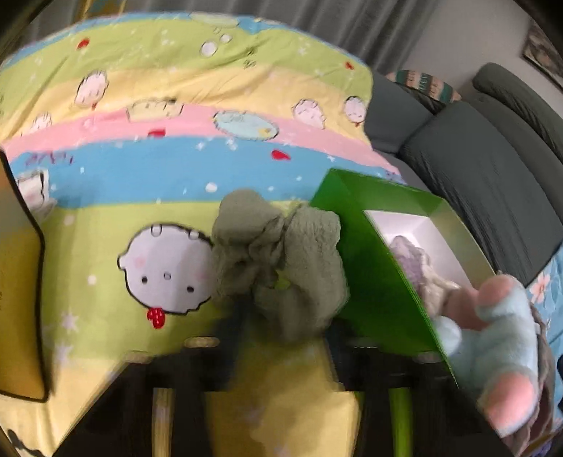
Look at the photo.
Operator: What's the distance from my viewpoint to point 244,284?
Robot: 11.8 cm.
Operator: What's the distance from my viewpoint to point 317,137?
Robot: 36.5 cm.
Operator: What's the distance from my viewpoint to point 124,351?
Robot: 8.8 cm.
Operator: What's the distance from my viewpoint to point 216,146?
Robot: 24.1 cm.
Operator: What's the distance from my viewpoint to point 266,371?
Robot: 10.9 cm.
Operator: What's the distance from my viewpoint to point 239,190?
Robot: 13.7 cm.
